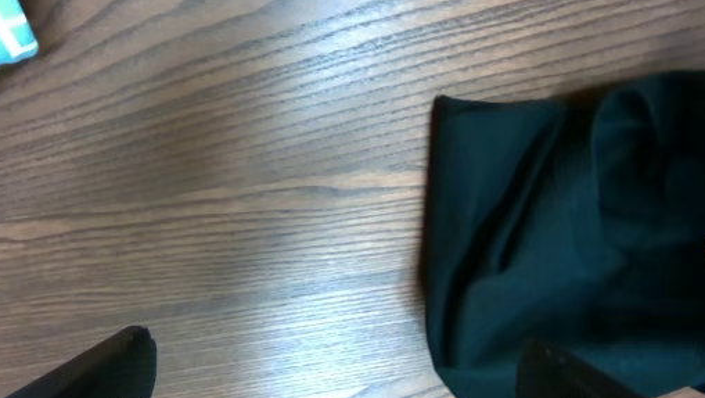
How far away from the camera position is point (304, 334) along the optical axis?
12.45 inches

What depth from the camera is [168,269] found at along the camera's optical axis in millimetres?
287

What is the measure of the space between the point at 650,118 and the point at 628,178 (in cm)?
4.1

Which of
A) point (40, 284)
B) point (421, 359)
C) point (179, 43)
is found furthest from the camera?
point (421, 359)

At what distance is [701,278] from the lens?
0.989 ft

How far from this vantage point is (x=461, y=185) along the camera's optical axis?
0.299 m

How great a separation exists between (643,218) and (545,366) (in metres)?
0.272

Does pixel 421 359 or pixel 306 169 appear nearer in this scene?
pixel 306 169

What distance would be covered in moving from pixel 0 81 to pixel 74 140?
0.158 ft

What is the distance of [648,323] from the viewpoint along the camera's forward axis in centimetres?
30.8

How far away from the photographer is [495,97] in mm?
293

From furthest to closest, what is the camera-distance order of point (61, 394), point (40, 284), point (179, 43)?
point (40, 284), point (179, 43), point (61, 394)

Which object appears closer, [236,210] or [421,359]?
[236,210]

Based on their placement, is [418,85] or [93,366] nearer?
[93,366]

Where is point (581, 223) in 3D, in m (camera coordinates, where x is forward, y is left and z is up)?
(0.307, -0.154, -0.017)

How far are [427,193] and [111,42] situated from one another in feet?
0.693

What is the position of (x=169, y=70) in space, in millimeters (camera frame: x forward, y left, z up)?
(255, 106, 75)

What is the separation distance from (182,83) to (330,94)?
0.287ft

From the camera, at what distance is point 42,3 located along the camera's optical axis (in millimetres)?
235

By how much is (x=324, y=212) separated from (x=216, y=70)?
0.361 ft

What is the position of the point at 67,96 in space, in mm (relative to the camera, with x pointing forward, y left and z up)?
(250, 163, 59)

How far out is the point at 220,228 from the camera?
28.6cm

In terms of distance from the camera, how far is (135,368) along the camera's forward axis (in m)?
0.087
